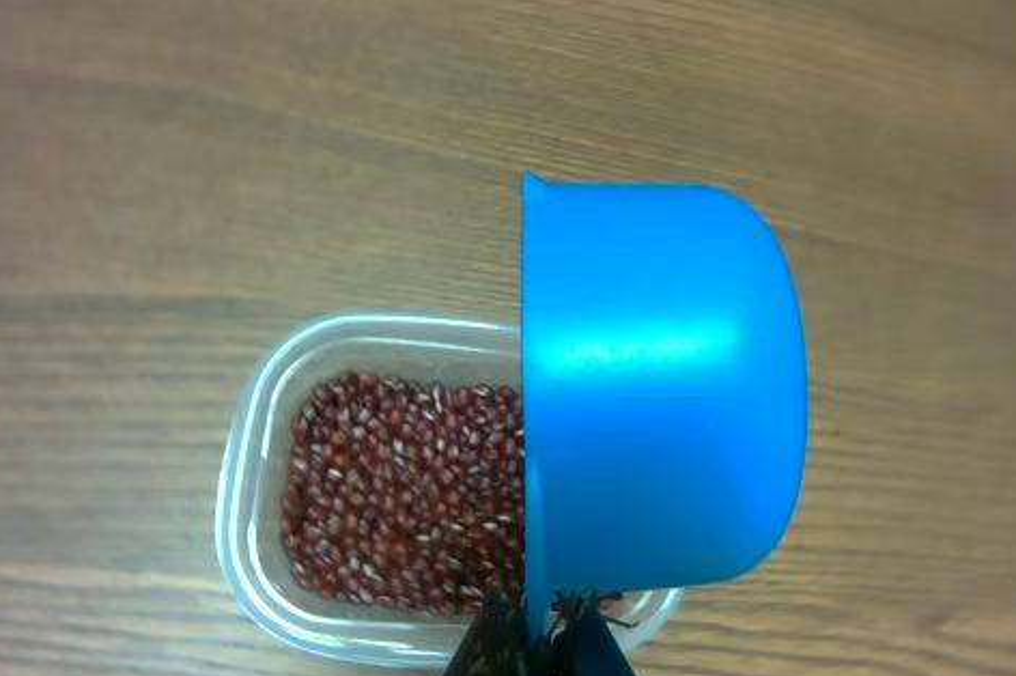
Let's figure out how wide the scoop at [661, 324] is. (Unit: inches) 1.8 in
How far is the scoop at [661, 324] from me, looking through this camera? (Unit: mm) 108 mm
